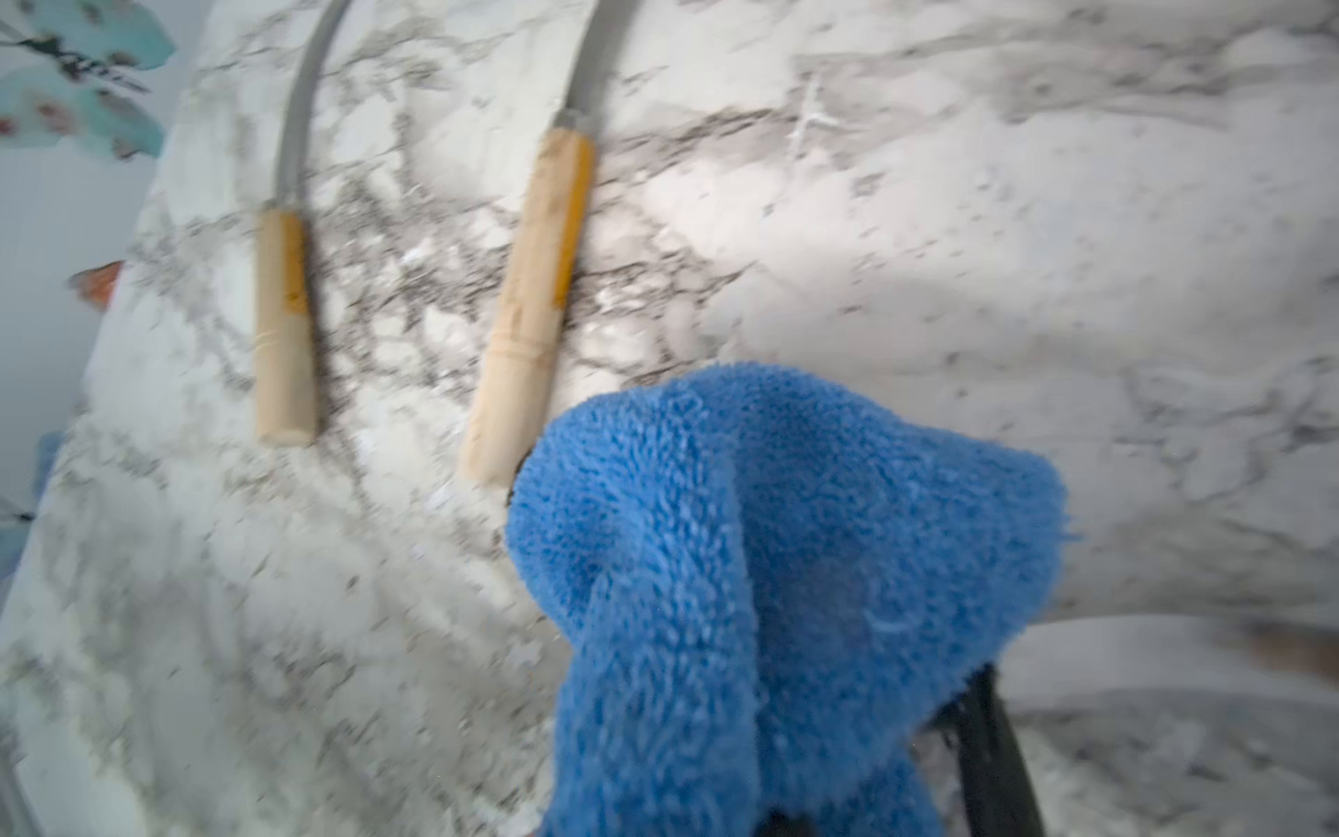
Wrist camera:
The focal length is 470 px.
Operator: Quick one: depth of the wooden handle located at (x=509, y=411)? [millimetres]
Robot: 165 millimeters
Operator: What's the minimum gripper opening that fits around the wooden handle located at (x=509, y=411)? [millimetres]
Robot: 23 millimeters
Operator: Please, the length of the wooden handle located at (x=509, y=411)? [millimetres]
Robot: 127 millimeters
